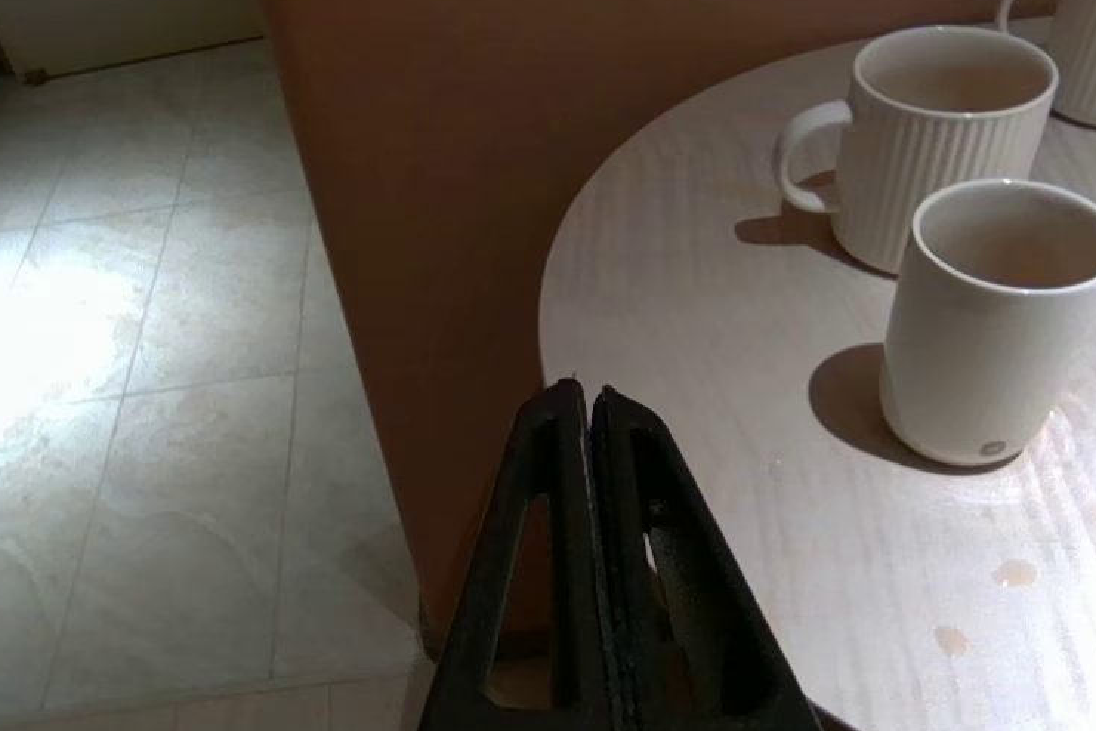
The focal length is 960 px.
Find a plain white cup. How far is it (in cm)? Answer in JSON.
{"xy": [1015, 253], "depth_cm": 41.8}
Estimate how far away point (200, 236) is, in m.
1.939
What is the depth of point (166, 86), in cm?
238.1
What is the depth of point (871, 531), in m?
0.422
